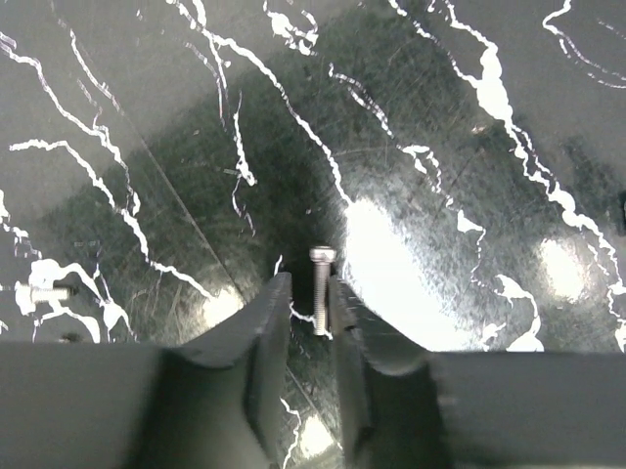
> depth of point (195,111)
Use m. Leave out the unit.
0.144
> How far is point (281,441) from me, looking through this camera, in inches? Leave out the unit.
6.3
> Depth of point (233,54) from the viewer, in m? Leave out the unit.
0.142
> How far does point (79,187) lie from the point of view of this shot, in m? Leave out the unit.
0.147
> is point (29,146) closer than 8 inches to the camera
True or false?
true
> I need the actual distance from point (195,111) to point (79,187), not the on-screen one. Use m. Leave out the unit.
0.054
